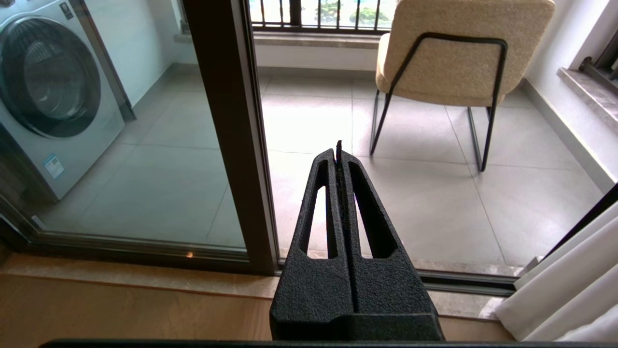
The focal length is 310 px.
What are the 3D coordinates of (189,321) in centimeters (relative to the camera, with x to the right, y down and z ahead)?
(-40.2, 46.4, 105.7)

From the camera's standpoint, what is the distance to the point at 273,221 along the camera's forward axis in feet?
3.512

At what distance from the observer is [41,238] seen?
118.6 centimetres

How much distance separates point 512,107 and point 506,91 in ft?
3.017

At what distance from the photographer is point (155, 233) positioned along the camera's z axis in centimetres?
110.9

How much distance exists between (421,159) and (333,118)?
59.3 centimetres

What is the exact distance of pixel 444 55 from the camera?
4.137 feet

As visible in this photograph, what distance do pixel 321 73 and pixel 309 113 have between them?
49.5cm

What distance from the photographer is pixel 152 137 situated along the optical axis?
0.787m

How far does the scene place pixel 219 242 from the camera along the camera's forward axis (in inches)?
43.43

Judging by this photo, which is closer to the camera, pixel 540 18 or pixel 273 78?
pixel 540 18

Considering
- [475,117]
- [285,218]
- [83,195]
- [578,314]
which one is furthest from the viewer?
[475,117]

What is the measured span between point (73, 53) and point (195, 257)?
0.736 meters

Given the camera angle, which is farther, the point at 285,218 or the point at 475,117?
the point at 475,117

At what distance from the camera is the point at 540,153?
1739 mm

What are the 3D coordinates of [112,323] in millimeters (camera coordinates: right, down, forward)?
(-664, 471, 1056)

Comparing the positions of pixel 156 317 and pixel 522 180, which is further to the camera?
pixel 522 180

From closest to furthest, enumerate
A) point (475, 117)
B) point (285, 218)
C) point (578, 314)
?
point (578, 314), point (285, 218), point (475, 117)

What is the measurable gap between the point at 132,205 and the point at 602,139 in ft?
6.904

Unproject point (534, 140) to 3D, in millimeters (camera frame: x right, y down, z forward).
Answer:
(1311, -244, 1827)

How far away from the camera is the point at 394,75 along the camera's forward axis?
141.4 centimetres

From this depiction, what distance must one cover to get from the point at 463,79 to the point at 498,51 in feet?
0.529

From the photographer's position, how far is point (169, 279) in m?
1.156
